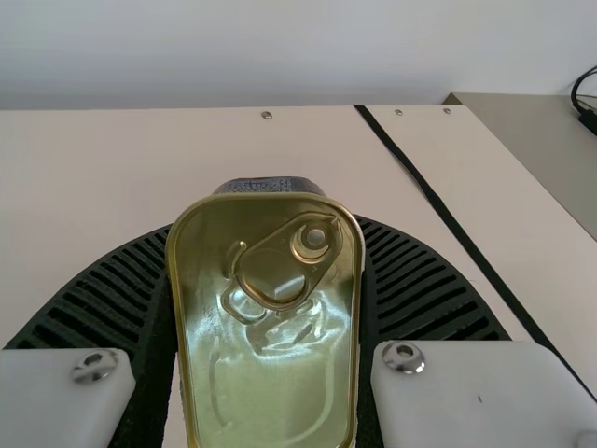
<question>Let me know the depth of pixel (219, 211). [centimeters] A rough figure will do. Answer in a sentence.</question>
<answer>The camera is separated from pixel (219, 211) by 10 cm.</answer>
<question>Let me know the depth of pixel (497, 272). [centimeters] A rough figure will do. Answer in a sentence.</question>
<answer>The camera is separated from pixel (497, 272) by 48 cm.</answer>
<question>Let me know the depth of pixel (144, 150). [centimeters] A rough figure will do. Answer in a sentence.</question>
<answer>The camera is separated from pixel (144, 150) by 38 cm.</answer>
<question>Let me know the depth of the can near (271, 365). [centimeters] A rough figure will do. Answer in a sentence.</question>
<answer>The camera is separated from the can near (271, 365) by 11 cm.</answer>
<question>Let me know the depth of pixel (555, 267). [centimeters] A rough figure will do. Answer in a sentence.</question>
<answer>The camera is separated from pixel (555, 267) by 53 cm.</answer>
<question>Let me know the depth of pixel (284, 169). [centimeters] A rough figure will do. Answer in a sentence.</question>
<answer>The camera is separated from pixel (284, 169) by 44 cm.</answer>
<question>Is pixel (578, 223) nearer the camera than pixel (383, 286), or is it the reverse? Answer in a sentence.</question>
<answer>Between pixel (578, 223) and pixel (383, 286), the lens is nearest to pixel (383, 286).</answer>
